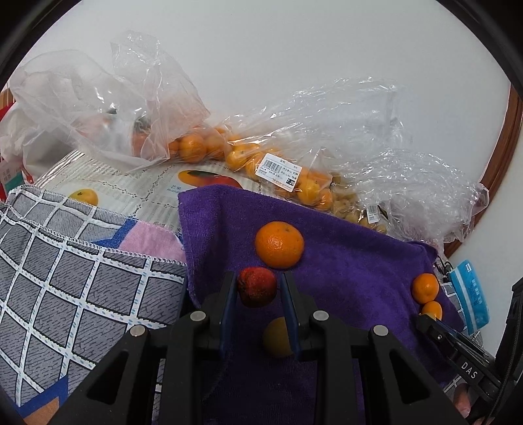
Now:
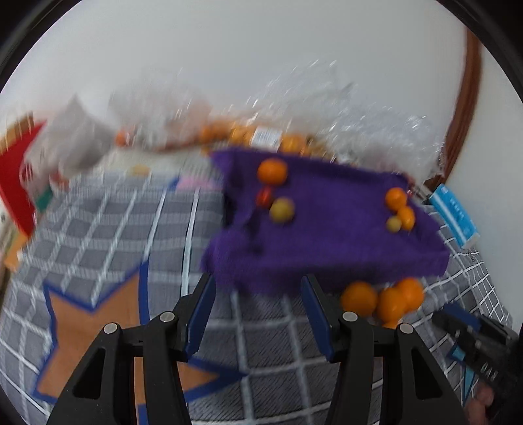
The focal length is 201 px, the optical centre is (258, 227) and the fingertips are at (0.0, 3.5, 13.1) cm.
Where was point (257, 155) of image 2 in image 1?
[258, 205]
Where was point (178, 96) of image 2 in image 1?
[159, 85]
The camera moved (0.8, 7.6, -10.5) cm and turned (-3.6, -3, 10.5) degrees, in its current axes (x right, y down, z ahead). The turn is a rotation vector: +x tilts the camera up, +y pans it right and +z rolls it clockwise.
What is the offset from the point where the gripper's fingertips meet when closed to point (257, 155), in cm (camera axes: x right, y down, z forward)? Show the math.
Match in image 1: (258, 205)
Lens distortion: too large to triangulate
Depth: about 28.3 cm
Right of the camera: about -0.1 cm
Down from the camera: about -10.6 cm
From the fingertips = (right, down, depth) - fingertips = (-0.1, -10.6, 28.3) - (0.0, 3.5, 13.1) = (-0.1, -14.1, 15.2) cm
Between the fingers? no
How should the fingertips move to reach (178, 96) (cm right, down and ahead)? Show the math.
Match in image 1: (159, 85)
Lens distortion: too large to triangulate
Depth: about 22.3 cm
Right of the camera: about -11.3 cm
Down from the camera: about -18.4 cm
From the fingertips = (right, down, depth) - fingertips = (-11.3, -18.4, 22.3) - (0.0, 3.5, 13.1) = (-11.3, -21.9, 9.2) cm
Between the fingers? no
